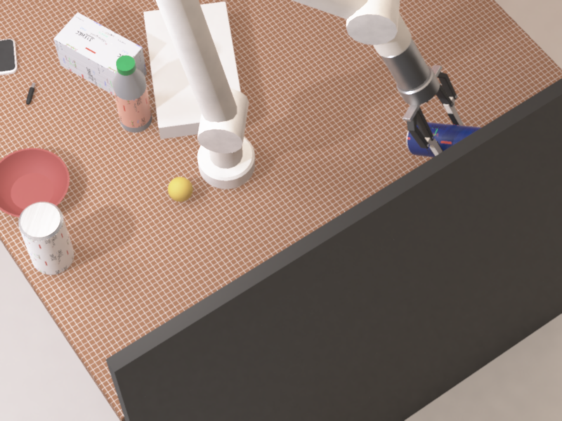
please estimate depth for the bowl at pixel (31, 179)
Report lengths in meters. About 2.09 m from the camera.
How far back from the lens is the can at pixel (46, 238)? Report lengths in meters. 1.91 m.
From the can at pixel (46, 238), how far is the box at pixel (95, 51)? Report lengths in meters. Straight line: 0.37 m.
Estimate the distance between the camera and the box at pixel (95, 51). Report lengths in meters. Somewhere near 2.13 m.
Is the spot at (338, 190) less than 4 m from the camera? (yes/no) Yes
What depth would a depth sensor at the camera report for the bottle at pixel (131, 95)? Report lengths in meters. 2.05 m, roughly.
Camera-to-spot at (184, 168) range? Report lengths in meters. The spot at (184, 168) sits about 2.11 m away.
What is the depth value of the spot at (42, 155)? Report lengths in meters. Roughly 2.09 m.
